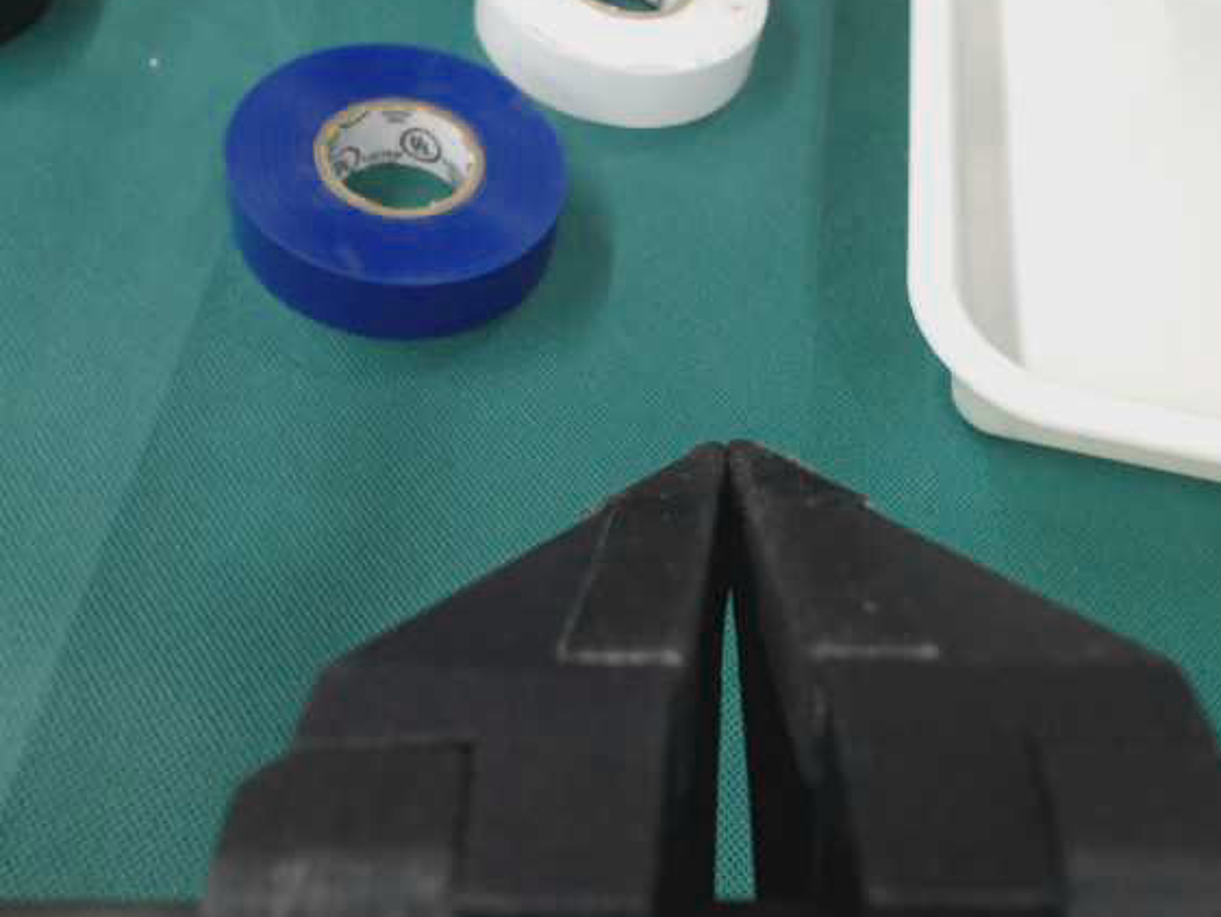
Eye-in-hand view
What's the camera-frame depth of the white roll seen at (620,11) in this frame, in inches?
Around 13.6 inches

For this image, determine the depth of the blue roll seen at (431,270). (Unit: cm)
Around 28.8 centimeters

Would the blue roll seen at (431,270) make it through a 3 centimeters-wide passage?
No

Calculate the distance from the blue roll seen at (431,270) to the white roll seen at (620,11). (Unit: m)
Around 0.097 meters

